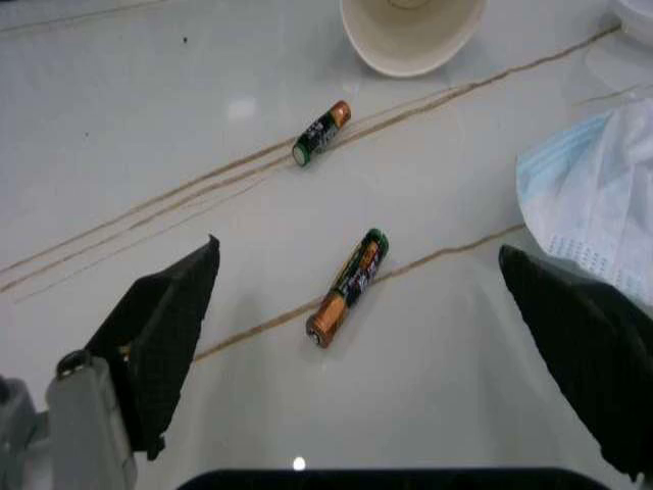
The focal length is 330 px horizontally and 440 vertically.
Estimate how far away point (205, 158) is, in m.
0.199
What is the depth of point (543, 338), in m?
0.099
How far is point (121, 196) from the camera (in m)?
0.185
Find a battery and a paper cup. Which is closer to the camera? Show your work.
Battery: pixel (347, 287), depth ≈ 13.1 cm
Paper cup: pixel (413, 31), depth ≈ 22.8 cm
Compare the depths: 13.1 < 22.8
Answer: battery
